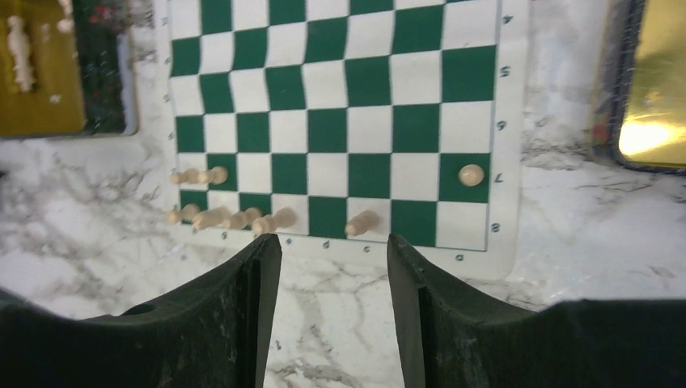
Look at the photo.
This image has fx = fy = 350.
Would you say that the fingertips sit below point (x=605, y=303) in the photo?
Nope.
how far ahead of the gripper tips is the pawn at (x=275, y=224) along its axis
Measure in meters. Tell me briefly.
0.089 m or so.
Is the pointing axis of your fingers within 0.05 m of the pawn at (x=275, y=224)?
Nope
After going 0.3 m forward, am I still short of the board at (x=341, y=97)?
Nope
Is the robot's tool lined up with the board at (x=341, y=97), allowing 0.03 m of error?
Nope
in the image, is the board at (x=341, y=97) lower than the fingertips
Nope.
